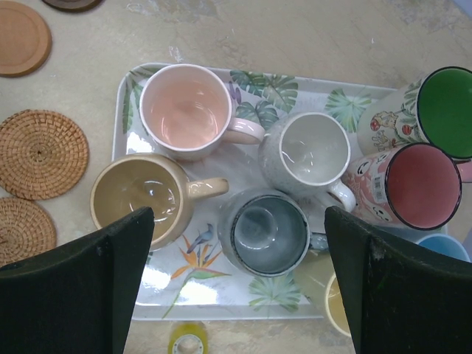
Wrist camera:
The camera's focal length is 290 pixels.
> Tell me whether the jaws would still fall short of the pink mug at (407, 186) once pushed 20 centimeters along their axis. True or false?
false
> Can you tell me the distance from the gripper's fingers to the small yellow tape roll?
26.1 centimeters
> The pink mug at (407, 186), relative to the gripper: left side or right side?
right
